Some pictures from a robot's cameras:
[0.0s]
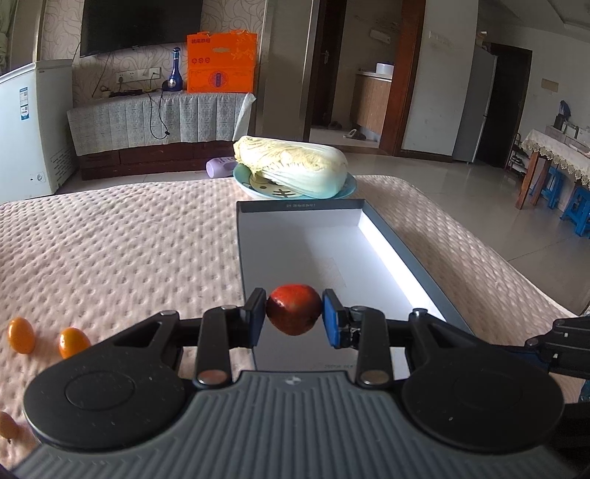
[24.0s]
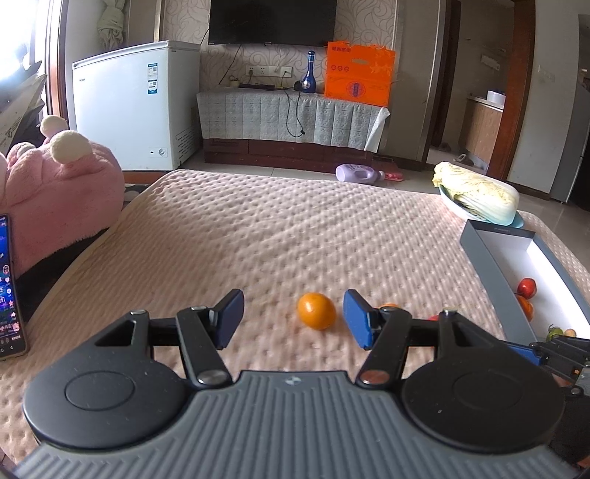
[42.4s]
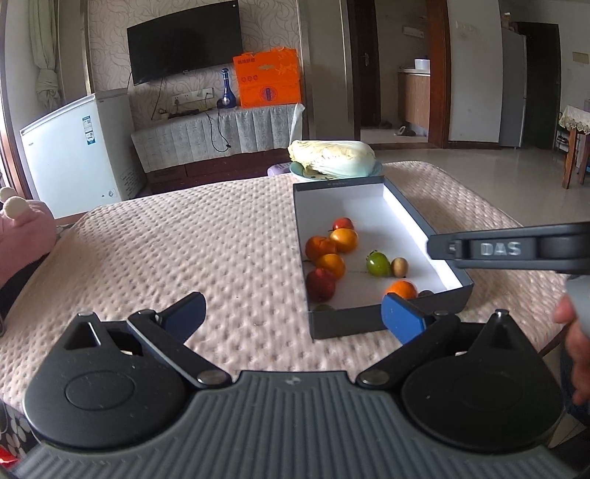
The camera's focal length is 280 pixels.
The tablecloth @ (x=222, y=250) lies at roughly 406 mm from the camera.
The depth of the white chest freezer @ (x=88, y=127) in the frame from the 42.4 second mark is 1341 mm.
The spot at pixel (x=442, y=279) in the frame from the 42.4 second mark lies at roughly 298 mm from the camera.
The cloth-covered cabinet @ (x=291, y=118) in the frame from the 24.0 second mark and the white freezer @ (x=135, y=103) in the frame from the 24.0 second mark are 1002 mm apart.
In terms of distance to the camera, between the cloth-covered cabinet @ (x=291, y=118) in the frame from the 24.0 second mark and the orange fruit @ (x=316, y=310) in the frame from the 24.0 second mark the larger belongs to the cloth-covered cabinet.
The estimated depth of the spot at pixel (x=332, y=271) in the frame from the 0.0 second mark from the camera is 301 mm.
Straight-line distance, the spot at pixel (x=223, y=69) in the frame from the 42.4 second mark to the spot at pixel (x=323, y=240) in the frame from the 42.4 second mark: 1965 mm.
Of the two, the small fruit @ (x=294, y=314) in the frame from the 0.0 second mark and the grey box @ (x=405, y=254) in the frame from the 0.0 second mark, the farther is the grey box.
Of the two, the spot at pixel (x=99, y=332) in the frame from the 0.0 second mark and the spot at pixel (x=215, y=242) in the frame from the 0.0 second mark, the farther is the spot at pixel (x=215, y=242) in the frame from the 0.0 second mark.
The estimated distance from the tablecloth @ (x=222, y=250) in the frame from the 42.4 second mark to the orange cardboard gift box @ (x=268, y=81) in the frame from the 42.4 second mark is 1559 mm.
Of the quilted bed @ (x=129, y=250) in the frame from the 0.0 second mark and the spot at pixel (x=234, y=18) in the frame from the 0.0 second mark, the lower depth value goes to the quilted bed @ (x=129, y=250) in the frame from the 0.0 second mark.
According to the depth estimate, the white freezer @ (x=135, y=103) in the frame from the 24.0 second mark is 1381 mm from the camera.
